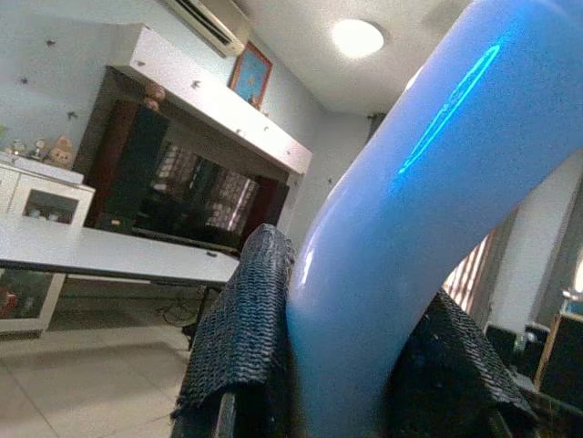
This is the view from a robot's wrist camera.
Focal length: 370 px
Tell me the distance between the surface at (378, 192) and the surface at (256, 300). -> Close to 27 mm.
How far is the surface at (446, 304) from where the picture was taken? -> Looks like 66 mm.
Report the point-to-point distance between the surface at (412, 302) and the surface at (446, 304). -> Somewhere around 9 mm.
